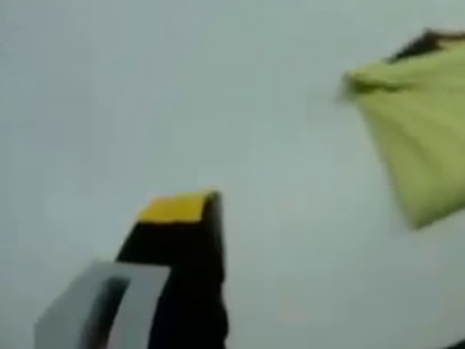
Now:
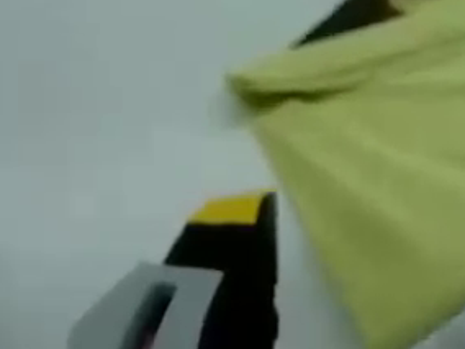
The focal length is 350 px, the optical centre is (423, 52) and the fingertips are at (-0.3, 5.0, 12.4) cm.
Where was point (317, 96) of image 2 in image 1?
[395, 88]
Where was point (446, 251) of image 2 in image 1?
[464, 170]
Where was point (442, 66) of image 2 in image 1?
out of view
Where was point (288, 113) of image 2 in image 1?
[378, 97]
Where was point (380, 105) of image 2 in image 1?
[430, 95]
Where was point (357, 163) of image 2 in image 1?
[418, 124]
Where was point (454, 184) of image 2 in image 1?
out of view
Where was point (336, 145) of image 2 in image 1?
[405, 112]
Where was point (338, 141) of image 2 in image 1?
[407, 112]
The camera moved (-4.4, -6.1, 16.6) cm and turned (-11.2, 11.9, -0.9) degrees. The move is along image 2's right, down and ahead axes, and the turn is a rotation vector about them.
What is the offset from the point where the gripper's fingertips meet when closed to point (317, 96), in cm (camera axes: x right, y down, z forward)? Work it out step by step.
In image 1: (395, 88)
Lens distortion: small
With the camera's turn undone = (395, 88) rotated by (11.2, -11.9, 0.9) degrees = (319, 18)
Shift in y = 18 - 96 = -78 px
Pixels from centre = 18 - 52 = -34 px
Depth = (focal length × move down - pixels from centre × move ahead) / shift = (350 × (-6.1) - (-34) × 16.6) / (-78) = (-2135 - (-564.4)) / (-78) = -1570.6 / (-78) = 20.1 cm
Right of the camera ≈ -6.3 cm
Down from the camera ≈ 2.6 cm
From the fingertips = (right, down, depth) - fingertips = (-6.3, 2.6, 20.1) - (-0.3, 5.0, 12.4) = (-6.0, -2.4, 7.7) cm
Between the fingers? no
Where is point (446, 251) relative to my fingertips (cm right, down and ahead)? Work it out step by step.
In image 1: (464, 170)
Lens distortion: too large to triangulate
Depth ≈ 16.8 cm
Right of the camera ≈ 1.2 cm
Down from the camera ≈ 10.8 cm
From the fingertips = (right, down, depth) - fingertips = (1.2, 10.8, 16.8) - (-0.3, 5.0, 12.4) = (1.5, 5.8, 4.4) cm
Between the fingers? no
